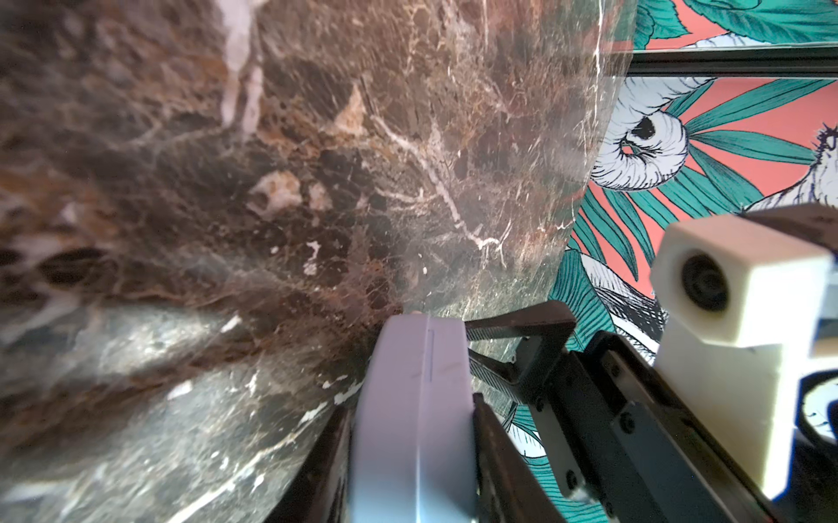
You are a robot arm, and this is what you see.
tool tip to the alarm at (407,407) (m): 0.005
